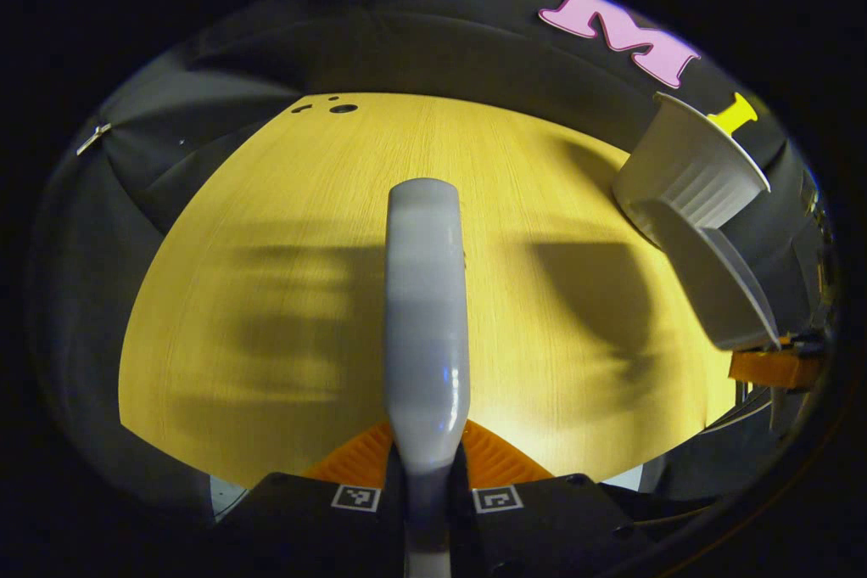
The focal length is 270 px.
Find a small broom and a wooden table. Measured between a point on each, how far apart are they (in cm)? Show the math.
Small broom: at (427, 326), depth ≈ 10.9 cm
Wooden table: at (269, 241), depth ≈ 21.3 cm
Offset in the image plane ≈ 16.2 cm
Depth offset = 21.3 − 10.9 = 10.4 cm
Distance = √(offset in the image plane² + depth offset²) = √(16.2² + 10.4²) = 19.3 cm
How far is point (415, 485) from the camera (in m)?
0.089
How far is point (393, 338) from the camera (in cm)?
10.8
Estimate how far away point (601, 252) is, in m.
0.262
